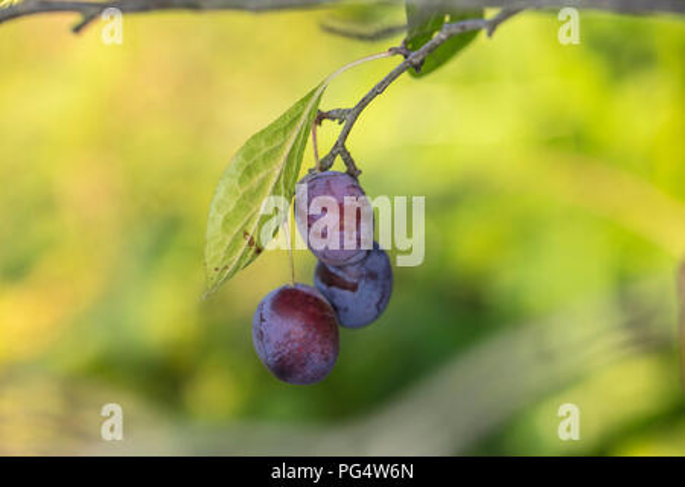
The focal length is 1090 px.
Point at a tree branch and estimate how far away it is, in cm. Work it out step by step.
Position in the image: (393, 75)
Endpoints: (320, 163), (519, 8)
Span in the image = sqrt((519 - 320)**2 + (163 - 8)**2) = 252 px
Actual span ~ 7.4 cm
Distance = focal length * actual span / span in the image = 1090 * 7.4 / 252 = 32.0 cm
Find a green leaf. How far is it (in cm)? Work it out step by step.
Position in the image: (254, 187)
Endpoints: (206, 296), (326, 81)
Span in the image = sqrt((326 - 206)**2 + (296 - 81)**2) = 246 px
Actual span ~ 7.1 cm
Distance = focal length * actual span / span in the image = 1090 * 7.1 / 246 = 31.5 cm
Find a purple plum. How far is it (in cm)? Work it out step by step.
Position in the image: (296, 334)
Endpoints: (283, 286), (309, 382)
Span in the image = sqrt((309 - 283)**2 + (382 - 286)**2) = 99 px
Actual span ~ 3.2 cm
Distance = focal length * actual span / span in the image = 1090 * 3.2 / 99 = 35.2 cm
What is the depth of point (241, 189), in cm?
31.5
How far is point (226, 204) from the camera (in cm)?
31.3
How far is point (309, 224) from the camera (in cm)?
33.4
